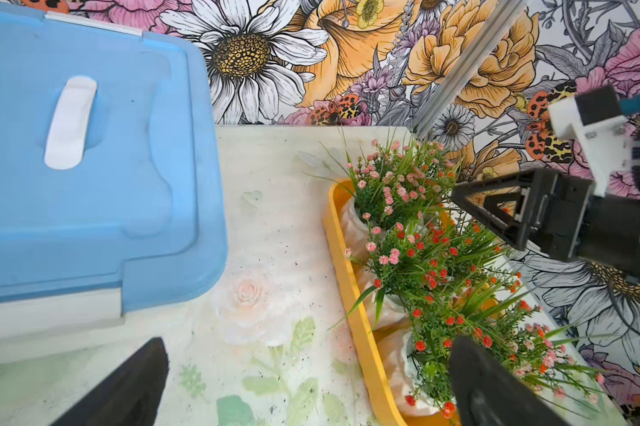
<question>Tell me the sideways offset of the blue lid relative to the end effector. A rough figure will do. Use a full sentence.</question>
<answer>Seen from the wrist camera, the blue lid is offset from the fingertips by 195 millimeters to the left.</answer>
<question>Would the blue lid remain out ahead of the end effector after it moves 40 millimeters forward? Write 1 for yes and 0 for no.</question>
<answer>1</answer>
